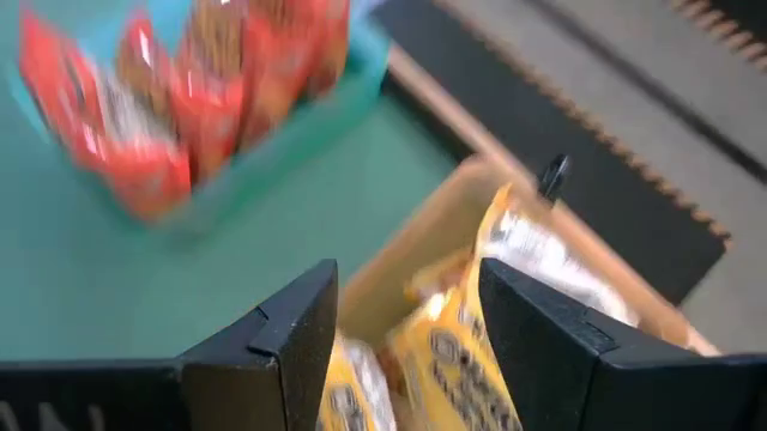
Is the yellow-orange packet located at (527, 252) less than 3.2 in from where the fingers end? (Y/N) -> N
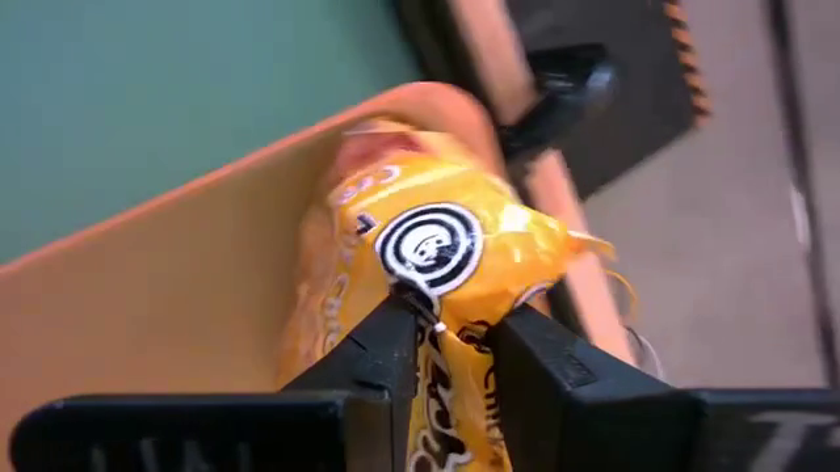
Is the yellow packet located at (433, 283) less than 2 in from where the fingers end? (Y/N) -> Y
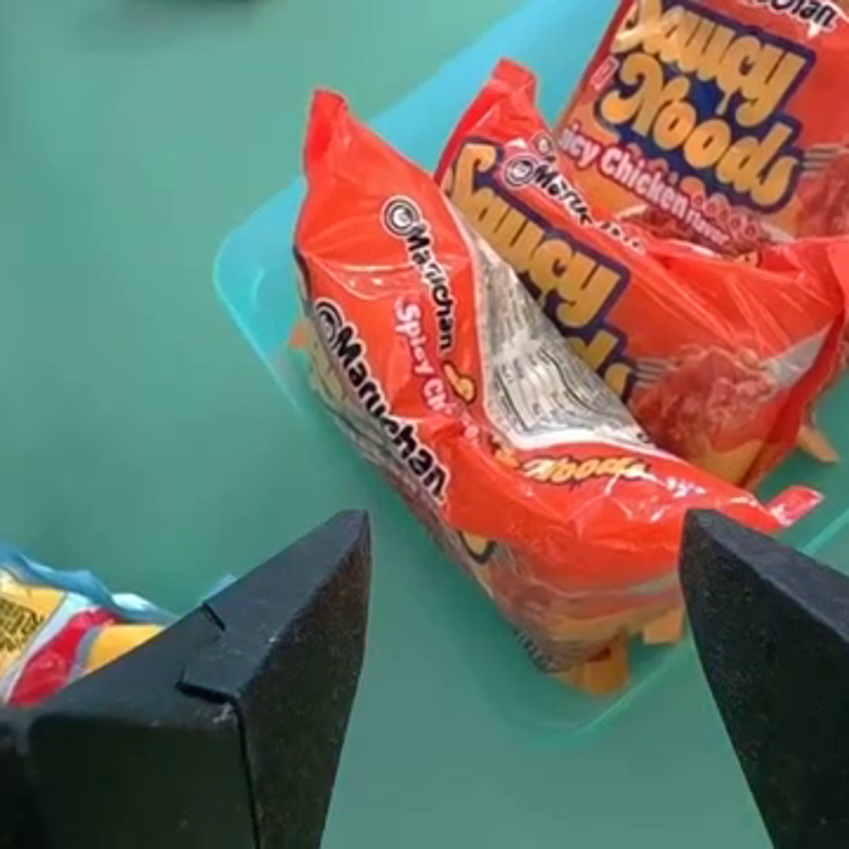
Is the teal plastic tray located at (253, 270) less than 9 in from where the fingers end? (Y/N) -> Y
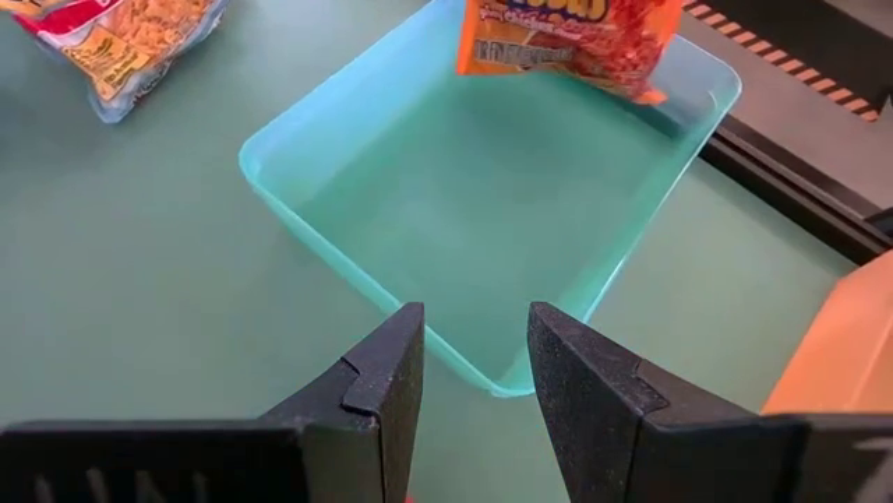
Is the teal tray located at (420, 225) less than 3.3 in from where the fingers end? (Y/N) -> N
